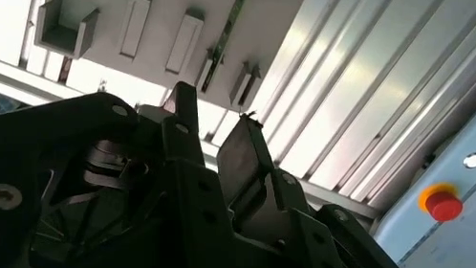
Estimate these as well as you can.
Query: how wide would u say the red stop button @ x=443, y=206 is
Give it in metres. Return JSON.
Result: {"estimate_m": 0.032}
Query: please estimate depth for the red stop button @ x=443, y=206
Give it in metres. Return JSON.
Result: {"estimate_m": 0.360}
